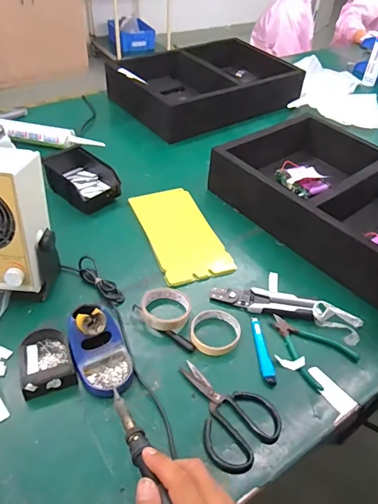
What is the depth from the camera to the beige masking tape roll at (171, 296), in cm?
71.3
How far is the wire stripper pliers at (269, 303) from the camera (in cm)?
74.2
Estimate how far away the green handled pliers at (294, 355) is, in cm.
68.6
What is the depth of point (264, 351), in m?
0.666
